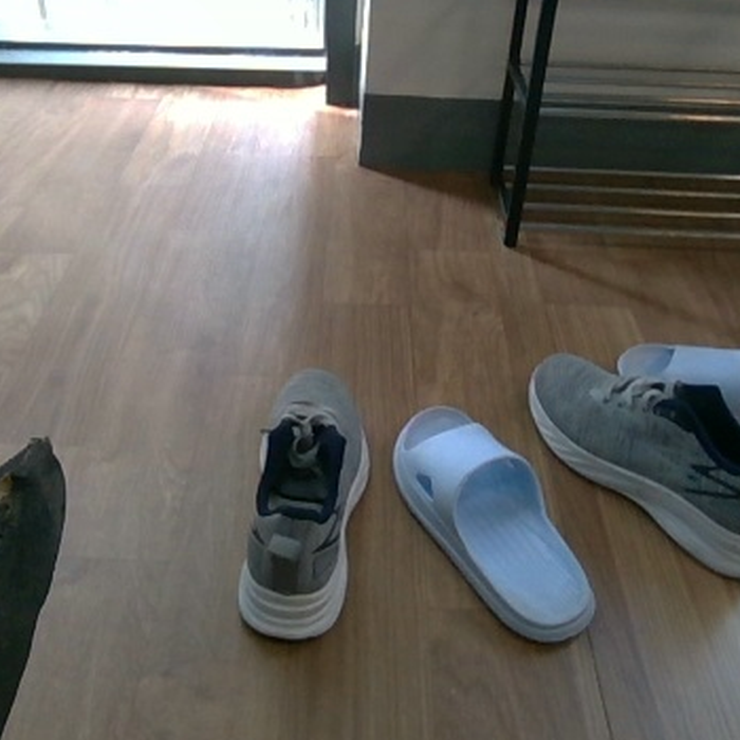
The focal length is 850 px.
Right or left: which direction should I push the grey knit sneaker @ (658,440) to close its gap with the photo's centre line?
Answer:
left
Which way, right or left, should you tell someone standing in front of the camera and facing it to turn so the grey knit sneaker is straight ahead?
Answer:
left
